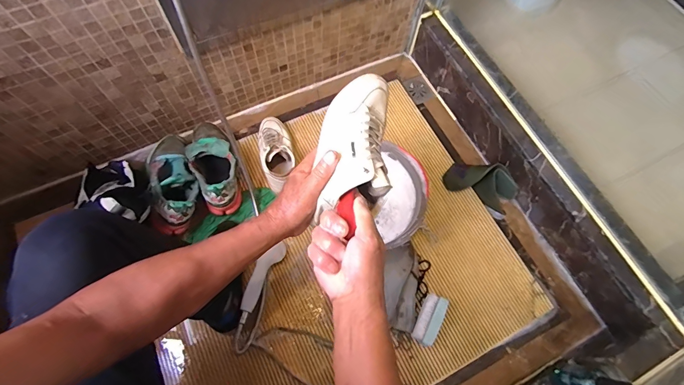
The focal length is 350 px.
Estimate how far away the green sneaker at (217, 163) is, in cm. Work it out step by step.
Opposite edges: (198, 124), (233, 213)
True size across the view ≈ 24.7 cm
Size in pixels = √((233 - 198)² + (213 - 124)²) = 96 px
Distance from the camera = focal length × true size / size in pixels = 350 × 24.7 / 96 = 90.1 cm
